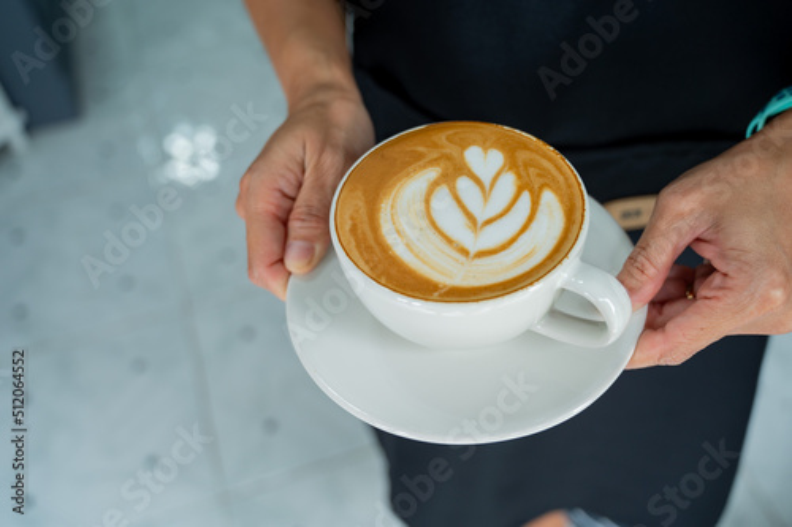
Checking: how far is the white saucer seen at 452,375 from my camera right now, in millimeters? 443 mm
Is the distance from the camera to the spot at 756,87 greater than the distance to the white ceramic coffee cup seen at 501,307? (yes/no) Yes
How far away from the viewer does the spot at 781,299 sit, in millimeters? 449 mm
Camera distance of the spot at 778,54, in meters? 0.503 m
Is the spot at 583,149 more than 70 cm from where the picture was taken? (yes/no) No
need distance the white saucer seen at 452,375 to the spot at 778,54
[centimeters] 23.5 cm
